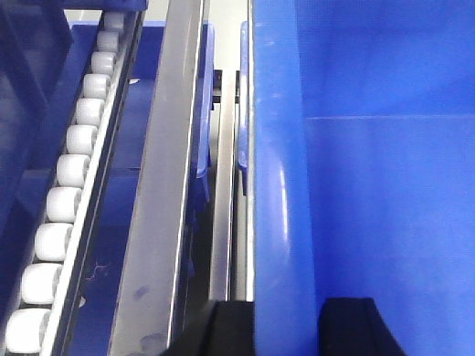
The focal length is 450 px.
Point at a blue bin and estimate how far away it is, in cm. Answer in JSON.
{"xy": [418, 159], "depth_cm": 31.7}
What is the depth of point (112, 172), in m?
0.46
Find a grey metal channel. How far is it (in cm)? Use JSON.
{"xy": [142, 329], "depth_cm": 29.2}
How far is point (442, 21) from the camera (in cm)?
25.5
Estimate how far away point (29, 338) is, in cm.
31.8
